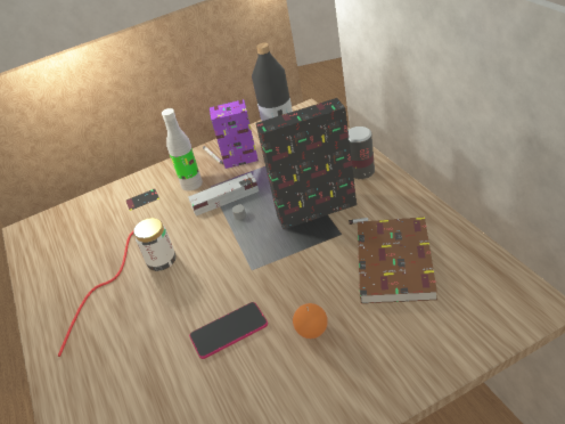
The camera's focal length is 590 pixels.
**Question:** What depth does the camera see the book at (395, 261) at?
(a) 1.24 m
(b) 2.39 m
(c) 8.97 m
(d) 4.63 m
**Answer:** (a)

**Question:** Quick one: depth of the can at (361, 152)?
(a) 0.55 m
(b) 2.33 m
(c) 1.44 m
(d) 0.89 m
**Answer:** (c)

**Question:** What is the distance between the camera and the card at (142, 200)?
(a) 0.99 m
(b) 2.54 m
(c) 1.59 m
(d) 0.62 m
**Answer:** (c)

